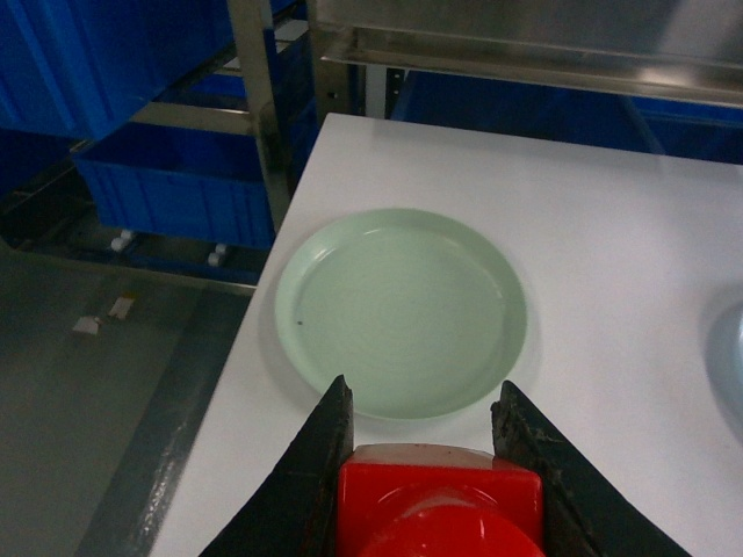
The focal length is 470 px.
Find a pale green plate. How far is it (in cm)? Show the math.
Position in the image: (401, 312)
Edges: (274, 314), (526, 314)
Size in the image = 526 - 274 = 252 px
Physical size ≈ 17.8 cm
Depth = focal length × physical size / size in the image = 470 × 17.8 / 252 = 33.2 cm
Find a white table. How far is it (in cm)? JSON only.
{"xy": [605, 255], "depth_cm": 39.1}
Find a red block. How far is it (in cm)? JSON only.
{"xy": [440, 512], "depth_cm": 6.4}
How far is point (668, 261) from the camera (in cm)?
39.0
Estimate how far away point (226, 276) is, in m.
0.947
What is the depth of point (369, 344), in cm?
33.1
